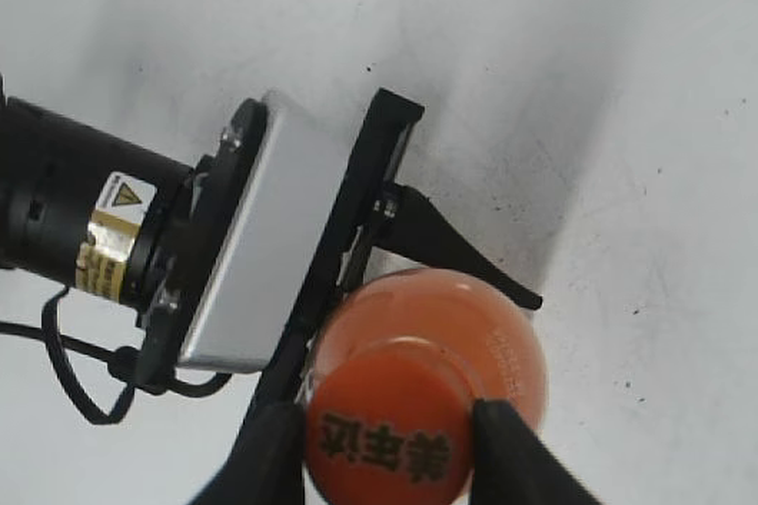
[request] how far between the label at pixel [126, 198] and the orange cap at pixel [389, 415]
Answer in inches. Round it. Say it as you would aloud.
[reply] six inches
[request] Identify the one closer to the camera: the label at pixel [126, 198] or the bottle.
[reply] the bottle
